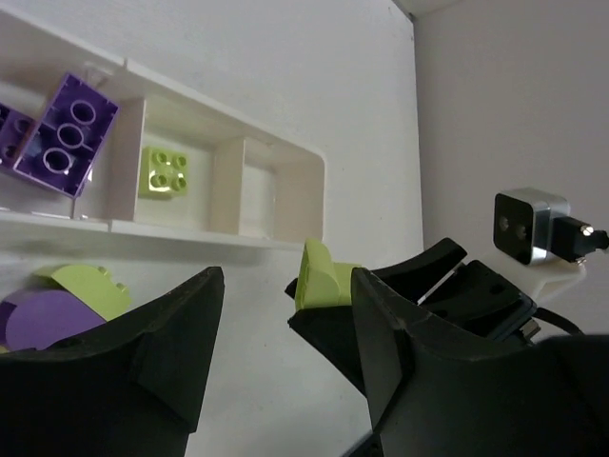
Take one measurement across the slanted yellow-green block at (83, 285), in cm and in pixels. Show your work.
Actual size ≈ 1.9 cm
Endpoints: (77, 296), (95, 267)
Apparent size = sqrt((95 - 77)^2 + (296 - 267)^2) = 34 px
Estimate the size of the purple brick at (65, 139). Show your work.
Actual size ≈ 6.1 cm
Endpoints: (44, 185), (90, 86)
Apparent size = sqrt((90 - 44)^2 + (185 - 86)^2) = 109 px
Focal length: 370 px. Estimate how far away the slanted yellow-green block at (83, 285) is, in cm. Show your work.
Distance from the camera = focal length * actual size / apparent size = 370 * 1.9 / 34 = 20.7 cm
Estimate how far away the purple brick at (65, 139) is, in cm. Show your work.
Distance from the camera = focal length * actual size / apparent size = 370 * 6.1 / 109 = 20.7 cm
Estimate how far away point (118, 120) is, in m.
0.25
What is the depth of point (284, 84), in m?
0.41
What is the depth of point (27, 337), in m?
0.19
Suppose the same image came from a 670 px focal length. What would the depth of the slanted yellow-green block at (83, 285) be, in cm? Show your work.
Distance from the camera = focal length * actual size / apparent size = 670 * 1.9 / 34 = 37.4 cm
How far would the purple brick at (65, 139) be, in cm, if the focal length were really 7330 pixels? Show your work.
Distance from the camera = focal length * actual size / apparent size = 7330 * 6.1 / 109 = 410.2 cm
